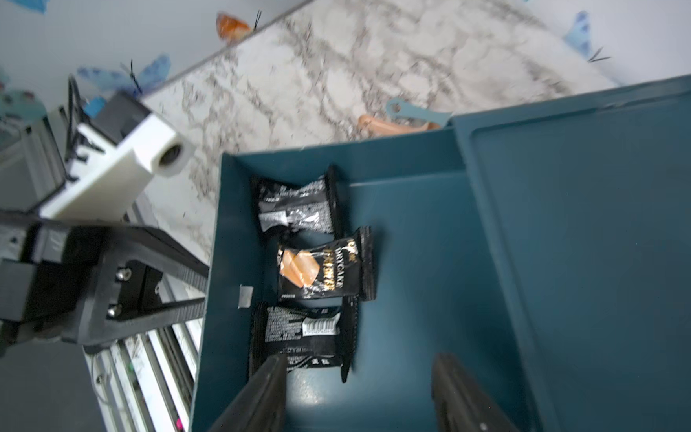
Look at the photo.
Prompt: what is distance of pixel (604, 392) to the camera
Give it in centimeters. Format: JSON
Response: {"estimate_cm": 11.0}

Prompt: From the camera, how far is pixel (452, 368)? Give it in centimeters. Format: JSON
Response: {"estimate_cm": 8.1}

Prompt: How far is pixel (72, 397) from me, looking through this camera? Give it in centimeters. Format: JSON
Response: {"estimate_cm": 32.6}

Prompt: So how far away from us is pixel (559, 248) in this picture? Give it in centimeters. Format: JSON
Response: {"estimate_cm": 13.0}

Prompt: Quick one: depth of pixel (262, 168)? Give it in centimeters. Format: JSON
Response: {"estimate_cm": 20.8}

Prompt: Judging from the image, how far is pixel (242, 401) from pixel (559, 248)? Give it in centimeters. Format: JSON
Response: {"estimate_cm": 15.2}

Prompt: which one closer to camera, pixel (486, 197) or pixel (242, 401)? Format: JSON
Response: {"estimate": "pixel (242, 401)"}

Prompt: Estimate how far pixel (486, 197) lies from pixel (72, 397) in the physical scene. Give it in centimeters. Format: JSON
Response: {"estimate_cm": 49.7}

